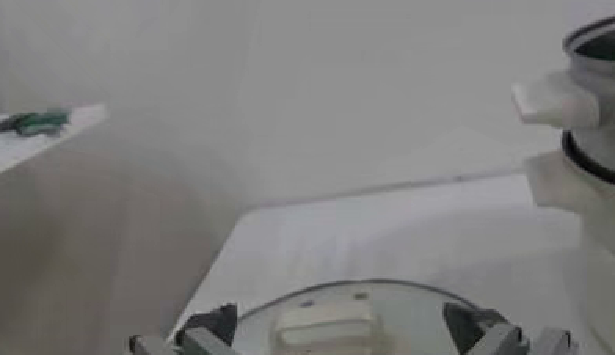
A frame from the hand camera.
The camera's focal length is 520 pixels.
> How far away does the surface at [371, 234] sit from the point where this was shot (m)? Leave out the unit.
0.623
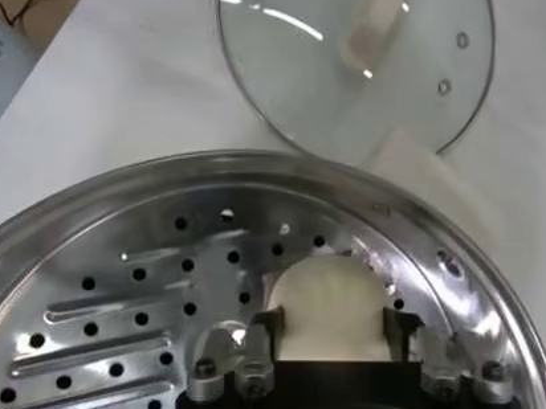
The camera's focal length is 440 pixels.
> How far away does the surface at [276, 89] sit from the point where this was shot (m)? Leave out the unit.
0.396
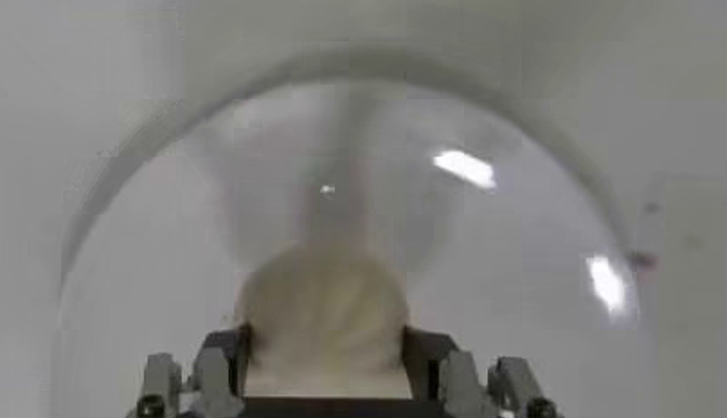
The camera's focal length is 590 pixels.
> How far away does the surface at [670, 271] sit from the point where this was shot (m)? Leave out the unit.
0.376
